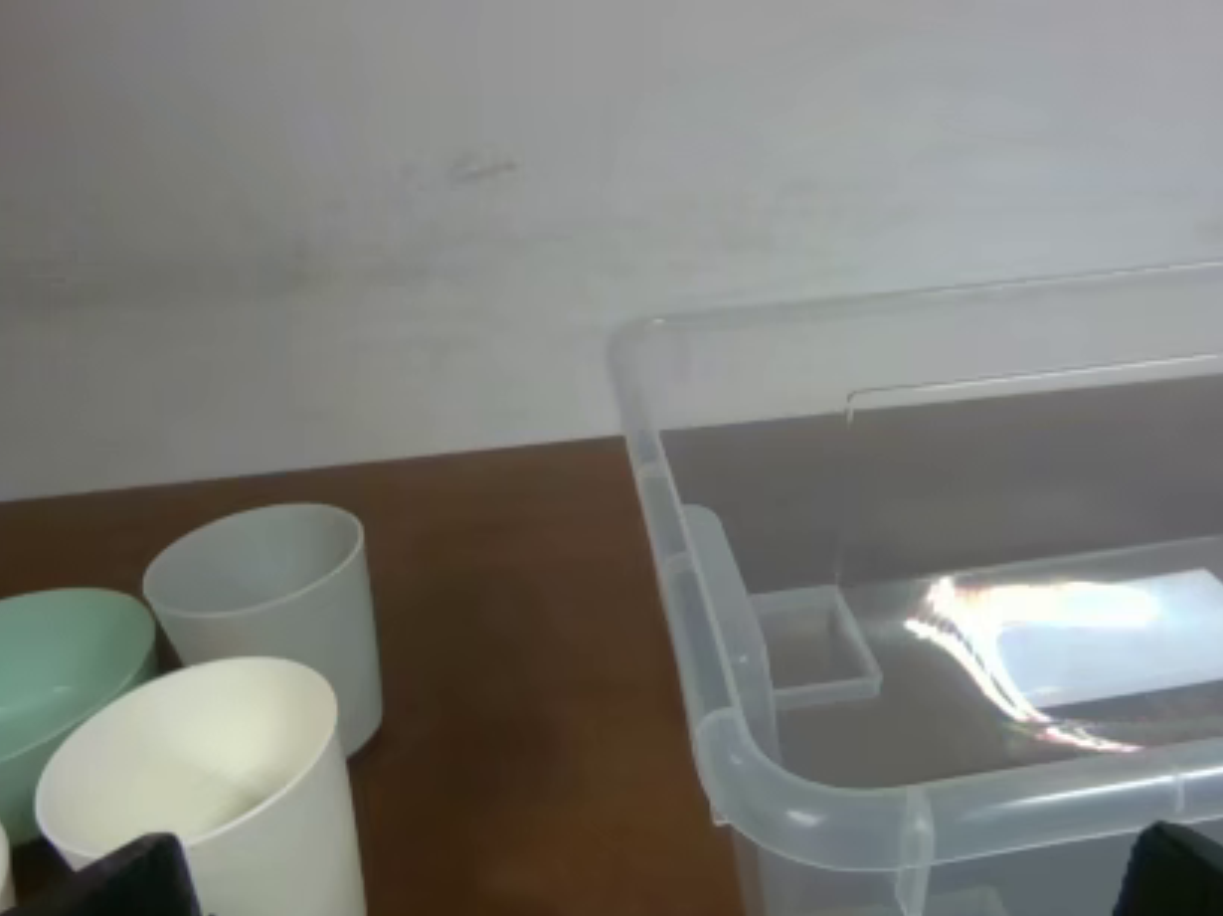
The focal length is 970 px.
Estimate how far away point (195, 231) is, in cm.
53.9
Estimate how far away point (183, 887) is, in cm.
9.4
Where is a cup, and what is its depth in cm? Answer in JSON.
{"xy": [281, 616], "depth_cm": 32.4}
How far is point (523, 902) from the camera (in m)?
0.308
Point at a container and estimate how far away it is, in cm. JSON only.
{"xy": [1135, 556], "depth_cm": 45.2}
